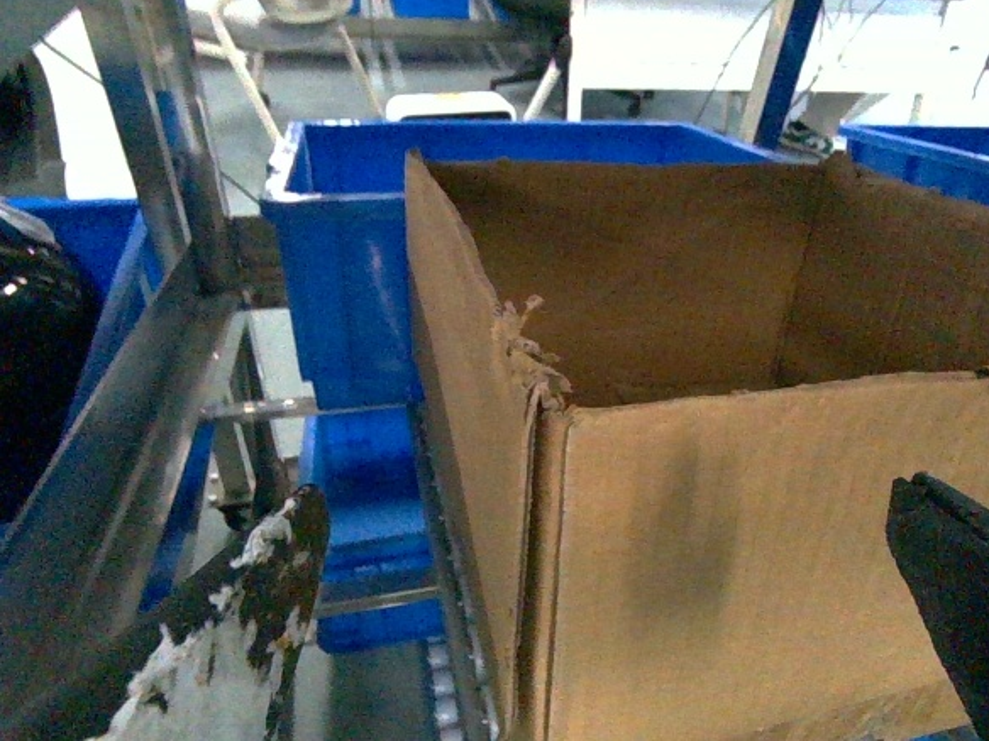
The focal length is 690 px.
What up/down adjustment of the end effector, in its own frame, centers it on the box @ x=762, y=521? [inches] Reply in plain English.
The up/down offset of the box @ x=762, y=521 from the tool axis, in the gripper's own frame, is 2.9 in down.
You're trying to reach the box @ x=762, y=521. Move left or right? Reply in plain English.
To bring the tool in line with the box @ x=762, y=521, nudge it right.
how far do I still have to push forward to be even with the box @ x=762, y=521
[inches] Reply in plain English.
The axial distance from the jaws to the box @ x=762, y=521 is 2.8 in.
